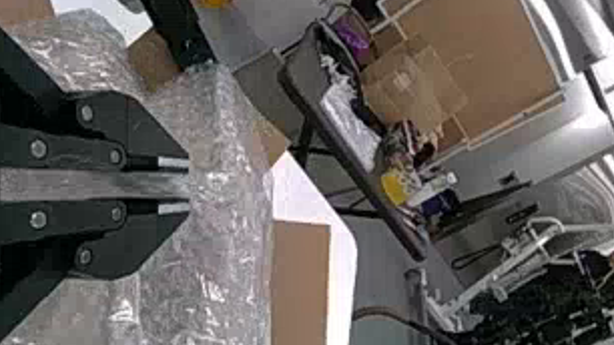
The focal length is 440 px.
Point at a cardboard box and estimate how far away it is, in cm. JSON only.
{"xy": [412, 91], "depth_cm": 173.2}
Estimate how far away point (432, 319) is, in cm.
324.5
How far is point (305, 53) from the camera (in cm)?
137.4
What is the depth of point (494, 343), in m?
2.81
